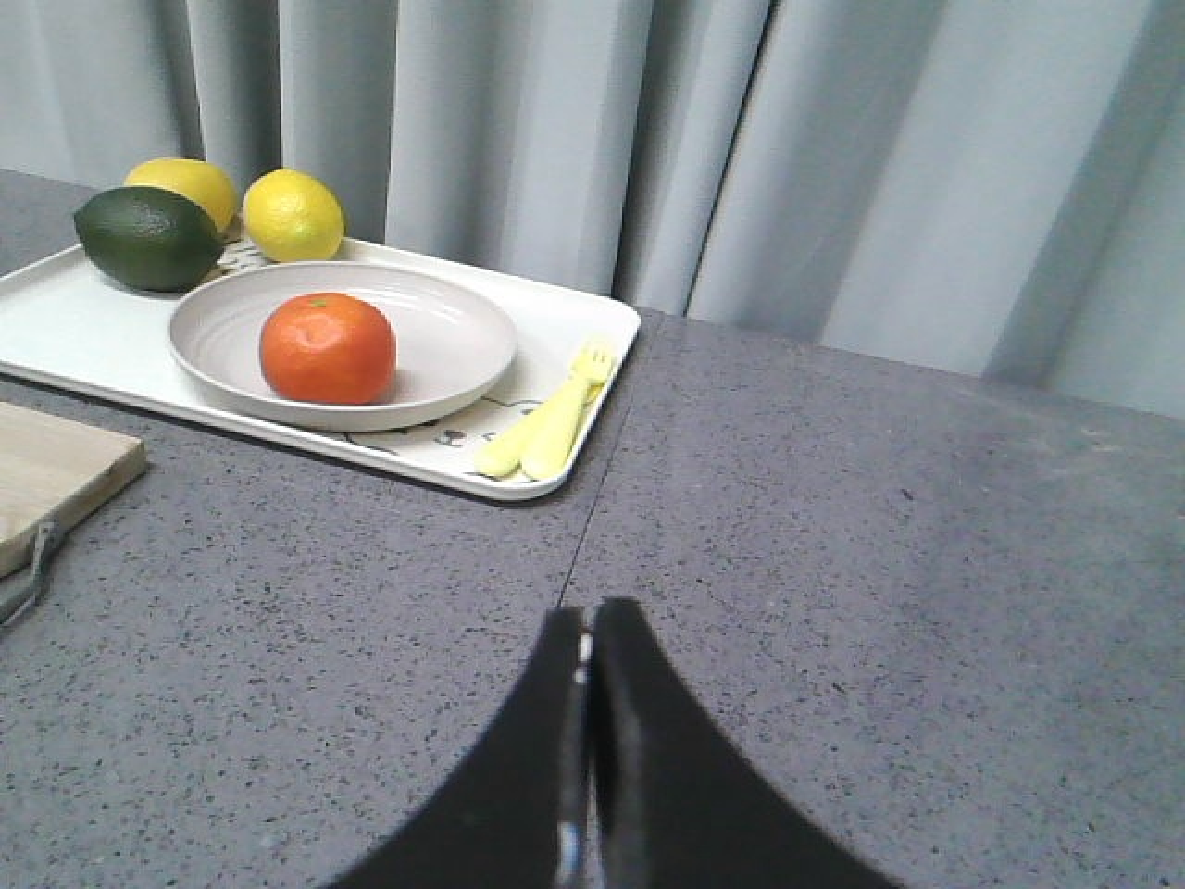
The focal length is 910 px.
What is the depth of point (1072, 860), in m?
0.326
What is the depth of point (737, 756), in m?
0.079
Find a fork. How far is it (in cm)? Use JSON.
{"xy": [545, 454], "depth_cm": 48.5}
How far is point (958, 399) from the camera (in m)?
0.647
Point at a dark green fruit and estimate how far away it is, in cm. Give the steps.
Location: (141, 232)
Edges: (109, 275), (185, 199)
Apparent size = √((185 - 109)² + (275 - 199)²) = 107 px
Actual size ≈ 6.7 cm
Distance = focal length × actual size / apparent size = 910 × 6.7 / 107 = 57.0 cm
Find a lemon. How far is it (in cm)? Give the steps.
Location: (293, 221)
Edges: (243, 215), (343, 215)
Apparent size = 343 - 243 = 100 px
Actual size ≈ 6.7 cm
Distance = focal length × actual size / apparent size = 910 × 6.7 / 100 = 61.0 cm
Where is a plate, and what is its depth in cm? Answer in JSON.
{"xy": [454, 338], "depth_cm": 61.1}
